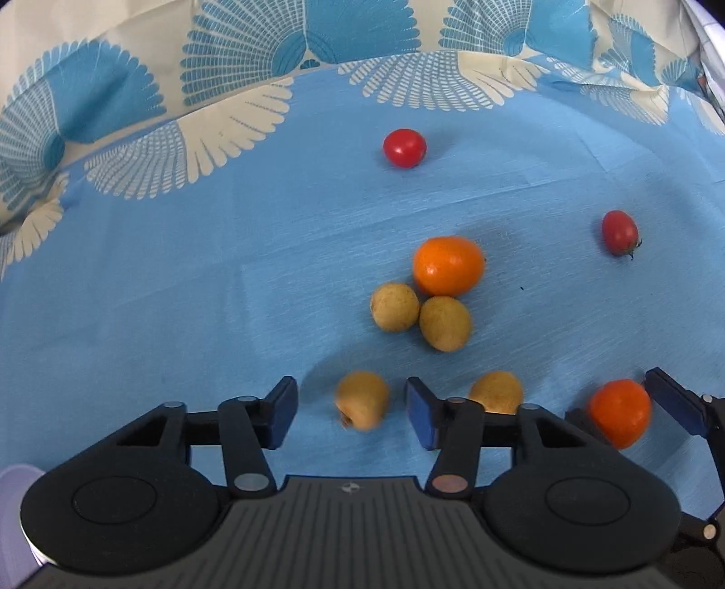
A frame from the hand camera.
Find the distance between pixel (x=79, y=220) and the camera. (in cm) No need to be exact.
about 24 centimeters
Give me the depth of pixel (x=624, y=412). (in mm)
about 111 millimeters
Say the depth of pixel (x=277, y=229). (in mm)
about 208 millimeters
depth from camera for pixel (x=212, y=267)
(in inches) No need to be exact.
about 8 inches
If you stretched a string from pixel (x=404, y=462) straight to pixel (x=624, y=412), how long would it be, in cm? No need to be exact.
about 11 centimeters
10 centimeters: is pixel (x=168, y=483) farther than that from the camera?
nope
